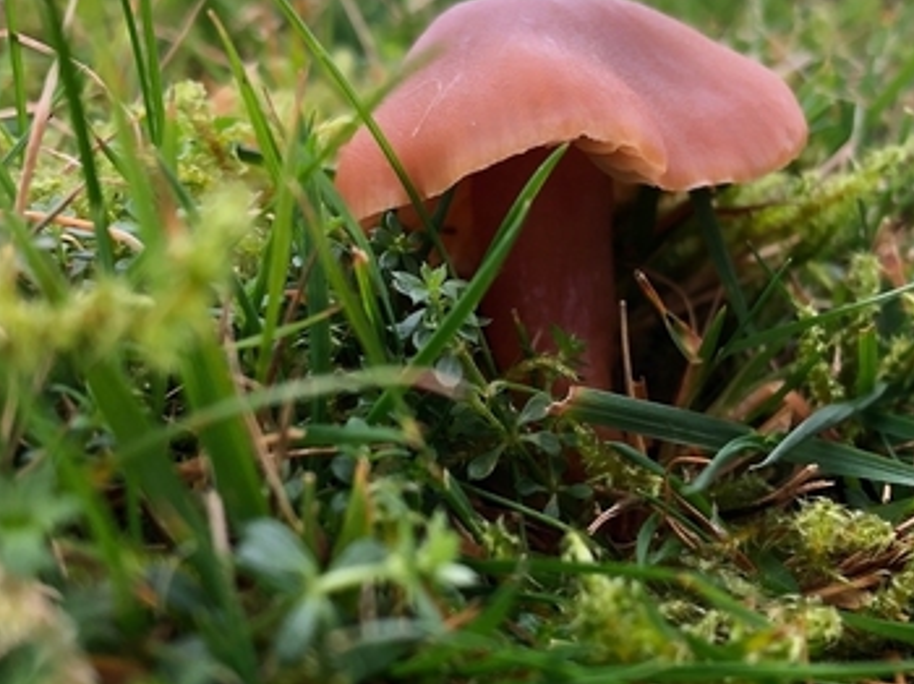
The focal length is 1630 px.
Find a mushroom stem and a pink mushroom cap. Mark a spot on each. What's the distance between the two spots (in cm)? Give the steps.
Mushroom stem: pixel (552, 262), depth ≈ 18.1 cm
Pink mushroom cap: pixel (541, 108), depth ≈ 15.8 cm
Offset across the image ≈ 1.4 cm
Depth offset = 18.1 - 15.8 = 2.3 cm
Straight-line distance = √(offset across the image² + depth offset²) = √(1.4² + 2.3²) = 2.7 cm
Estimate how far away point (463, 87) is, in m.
0.16
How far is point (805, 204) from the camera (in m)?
0.19
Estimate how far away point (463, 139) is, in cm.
15.9
